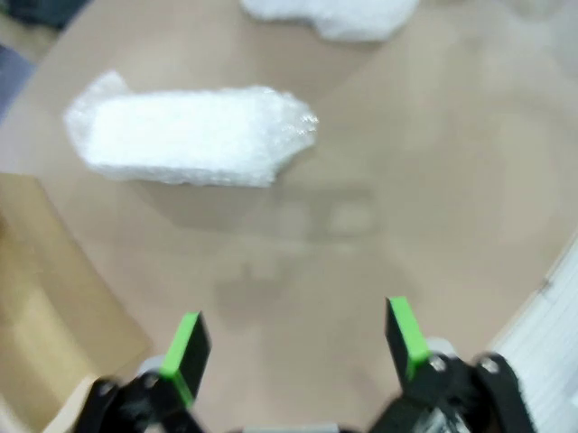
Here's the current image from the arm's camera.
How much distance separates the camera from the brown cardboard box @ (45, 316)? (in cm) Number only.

29.7

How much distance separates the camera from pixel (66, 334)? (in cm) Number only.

20.1

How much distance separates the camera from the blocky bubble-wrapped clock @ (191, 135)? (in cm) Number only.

19.7

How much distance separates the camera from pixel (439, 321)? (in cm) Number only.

26.0

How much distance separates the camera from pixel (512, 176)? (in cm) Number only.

25.0

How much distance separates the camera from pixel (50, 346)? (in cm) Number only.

29.6

